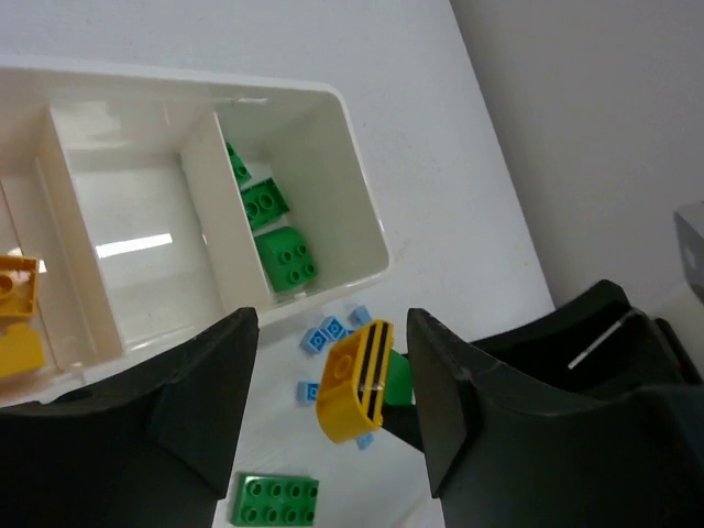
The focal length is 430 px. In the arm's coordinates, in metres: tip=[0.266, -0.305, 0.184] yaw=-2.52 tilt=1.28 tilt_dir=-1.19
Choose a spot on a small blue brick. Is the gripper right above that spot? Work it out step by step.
Small blue brick: pixel (314, 341)
Where the gripper would land: (172, 359)
Error right in the picture: about 0.108 m
Error up in the picture: about 0.021 m
Picture right, in the arm's axes = (cos(yaw), sin(yaw)) = (cos(-2.52), sin(-2.52)) = (-0.813, -0.582)
Picture up, in the arm's axes = (-sin(yaw), cos(yaw)) = (0.582, -0.813)
Move = error right * picture right + error up * picture up = 0.108 * (-0.813, -0.582) + 0.021 * (0.582, -0.813) = (-0.076, -0.080) m
Goal = tip + move = (0.266, -0.305) + (-0.076, -0.080) = (0.190, -0.385) m
Length of the move = sqrt((-0.076)^2 + (-0.080)^2) = 0.110 m
Lined up (within 0.02 m)? 0.110 >= 0.02, so no
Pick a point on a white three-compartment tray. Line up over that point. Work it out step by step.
White three-compartment tray: pixel (121, 193)
Where the gripper would land: (172, 359)
Error right in the picture: about -0.047 m
Error up in the picture: about 0.104 m
Picture right, in the arm's axes = (cos(yaw), sin(yaw)) = (cos(-2.52), sin(-2.52)) = (-0.813, -0.582)
Picture up, in the arm's axes = (-sin(yaw), cos(yaw)) = (0.582, -0.813)
Move = error right * picture right + error up * picture up = -0.047 * (-0.813, -0.582) + 0.104 * (0.582, -0.813) = (0.099, -0.057) m
Goal = tip + move = (0.266, -0.305) + (0.099, -0.057) = (0.365, -0.362) m
Length of the move = sqrt(0.099^2 + (-0.057)^2) = 0.114 m
Lined up already (within 0.02 m)? 0.114 >= 0.02, so no
